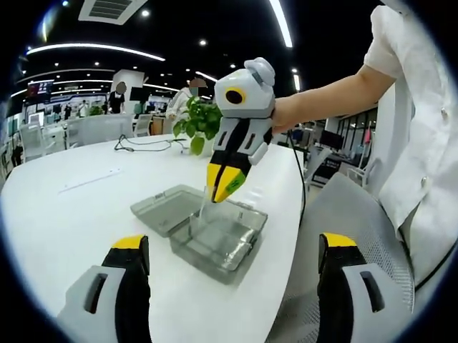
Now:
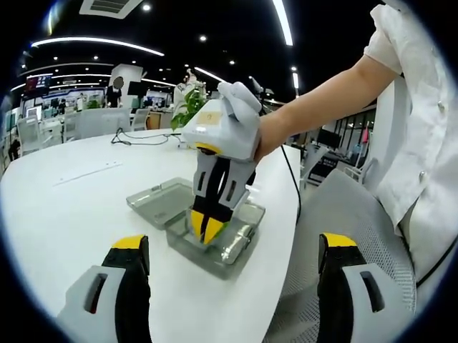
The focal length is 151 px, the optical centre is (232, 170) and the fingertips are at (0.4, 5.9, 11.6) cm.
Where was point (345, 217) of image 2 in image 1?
[347, 221]
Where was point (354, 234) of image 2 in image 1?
[356, 237]
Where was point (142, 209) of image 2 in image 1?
[146, 216]
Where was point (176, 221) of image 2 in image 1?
[180, 229]
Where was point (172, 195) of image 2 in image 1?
[175, 203]
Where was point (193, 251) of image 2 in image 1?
[196, 258]
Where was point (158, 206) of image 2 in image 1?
[162, 213]
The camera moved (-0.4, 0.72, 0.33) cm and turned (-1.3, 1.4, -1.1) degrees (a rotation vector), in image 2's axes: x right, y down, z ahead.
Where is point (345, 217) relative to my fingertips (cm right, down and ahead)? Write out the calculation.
Same point in image 1: (347, 221)
Lens distortion: too large to triangulate
Estimated depth ≈ 21.1 cm
Right of the camera ≈ 20.9 cm
Down from the camera ≈ 8.6 cm
Offset = (right, down, depth) - fingertips = (20.9, 8.6, 21.1) - (0.4, 5.9, 11.6) = (20.5, 2.7, 9.5) cm
If I closed now, would that point be between the fingertips? no
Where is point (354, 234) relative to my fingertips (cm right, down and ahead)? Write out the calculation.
Same point in image 1: (356, 237)
Lens distortion: too large to triangulate
Estimated depth ≈ 16.5 cm
Right of the camera ≈ 19.5 cm
Down from the camera ≈ 10.1 cm
Offset = (right, down, depth) - fingertips = (19.5, 10.1, 16.5) - (0.4, 5.9, 11.6) = (19.1, 4.2, 4.9) cm
If I closed now, would that point be between the fingertips? no
